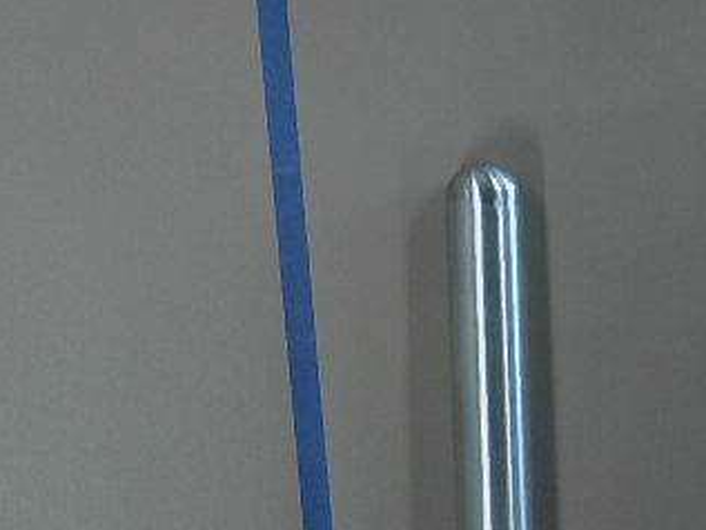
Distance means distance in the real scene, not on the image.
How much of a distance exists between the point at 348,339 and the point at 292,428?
1.41 inches

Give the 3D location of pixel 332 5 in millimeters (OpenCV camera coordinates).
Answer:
(-6, -85, 335)

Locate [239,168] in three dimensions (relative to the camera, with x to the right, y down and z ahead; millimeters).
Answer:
(-38, -32, 340)

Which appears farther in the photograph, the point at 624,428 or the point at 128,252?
the point at 624,428

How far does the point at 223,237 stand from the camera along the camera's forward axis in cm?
34.4

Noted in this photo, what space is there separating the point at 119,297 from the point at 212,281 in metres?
0.032

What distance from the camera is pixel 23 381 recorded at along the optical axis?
0.345m

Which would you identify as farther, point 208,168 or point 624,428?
point 624,428

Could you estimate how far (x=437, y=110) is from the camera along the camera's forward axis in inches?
13.50

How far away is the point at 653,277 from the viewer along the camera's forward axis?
1.174 feet

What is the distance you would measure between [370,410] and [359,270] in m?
0.048

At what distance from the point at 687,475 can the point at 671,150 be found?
0.112 metres

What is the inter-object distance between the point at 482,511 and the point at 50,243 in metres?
0.167

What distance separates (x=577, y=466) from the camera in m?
0.366

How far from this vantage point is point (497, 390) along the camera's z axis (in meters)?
0.345

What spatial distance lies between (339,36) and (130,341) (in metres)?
0.123

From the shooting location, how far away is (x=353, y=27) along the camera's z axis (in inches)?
13.24

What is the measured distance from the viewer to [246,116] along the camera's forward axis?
33.8 centimetres

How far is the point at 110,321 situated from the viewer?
1.131 feet

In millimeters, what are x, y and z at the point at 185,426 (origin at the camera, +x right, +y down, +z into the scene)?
(-57, 54, 352)
